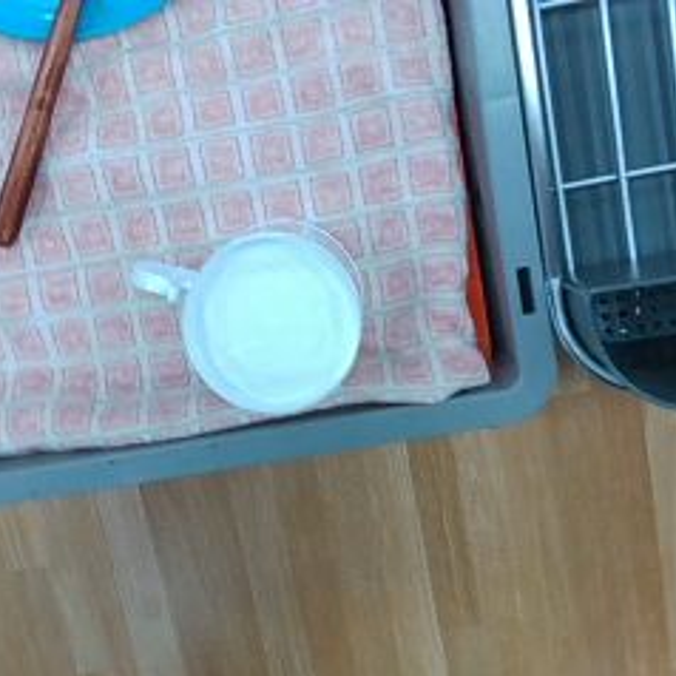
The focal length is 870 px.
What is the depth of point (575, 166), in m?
0.433
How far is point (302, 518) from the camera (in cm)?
51.9
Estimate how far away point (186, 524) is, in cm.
52.3
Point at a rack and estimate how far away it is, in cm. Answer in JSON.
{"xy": [623, 115], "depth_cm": 42.8}
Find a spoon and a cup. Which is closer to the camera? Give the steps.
Spoon: at (38, 129), depth ≈ 37.6 cm
Cup: at (274, 316), depth ≈ 32.1 cm
Depths: 32.1 < 37.6
Closer to the camera: cup
